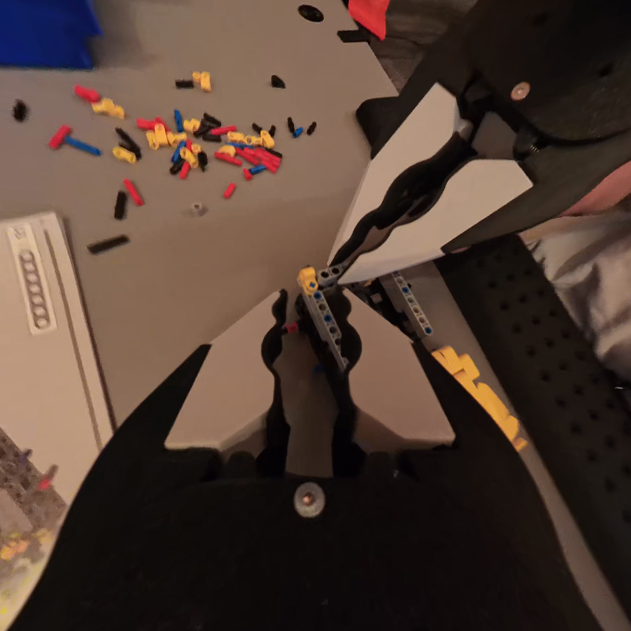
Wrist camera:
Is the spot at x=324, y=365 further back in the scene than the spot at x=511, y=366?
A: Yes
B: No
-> B
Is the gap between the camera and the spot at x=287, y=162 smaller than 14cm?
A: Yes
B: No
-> B
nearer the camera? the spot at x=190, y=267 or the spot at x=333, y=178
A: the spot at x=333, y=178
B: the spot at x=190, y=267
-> B
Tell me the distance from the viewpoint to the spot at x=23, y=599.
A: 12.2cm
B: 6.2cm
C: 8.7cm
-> A
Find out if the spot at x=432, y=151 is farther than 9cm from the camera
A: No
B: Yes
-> B
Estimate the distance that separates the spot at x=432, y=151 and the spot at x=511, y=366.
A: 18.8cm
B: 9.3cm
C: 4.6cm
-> A
